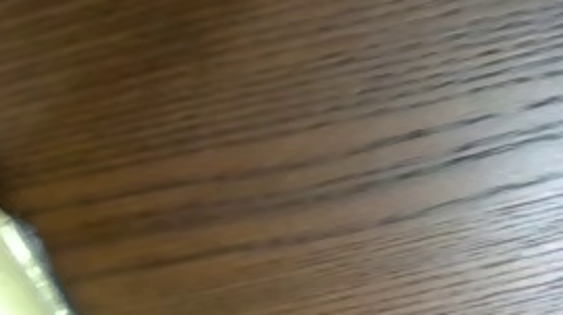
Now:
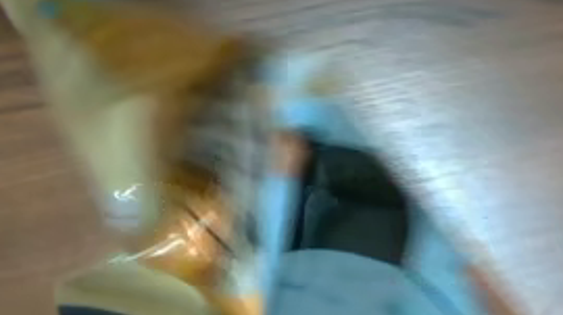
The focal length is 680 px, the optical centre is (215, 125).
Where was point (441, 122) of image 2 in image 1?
out of view
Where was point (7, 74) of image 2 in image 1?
[128, 217]
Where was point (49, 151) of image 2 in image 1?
out of view
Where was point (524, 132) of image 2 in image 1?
out of view
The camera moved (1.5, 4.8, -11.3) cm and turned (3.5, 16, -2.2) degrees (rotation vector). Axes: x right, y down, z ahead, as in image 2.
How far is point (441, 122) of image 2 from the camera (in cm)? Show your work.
In image 1: out of view, so can't triangulate
Depth ≈ 31.5 cm
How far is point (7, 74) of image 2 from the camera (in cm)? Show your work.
In image 1: (128, 217)
Lens distortion: small
Corrected for the turn = (128, 217) rotated by (-3.5, -16, 2.2) degrees = (-85, 262)
Disparity in y = 262 − 74 = 188 px
Pixels from centre = 262 − 125 = 137 px
Depth = (focal length × move down − pixels from centre × move ahead) ÷ disparity = (680 × 4.8 − 137 × (-11.3)) ÷ 188 = (3264 − (-1548.1)) ÷ 188 = 4812.1 ÷ 188 = 25.6 cm
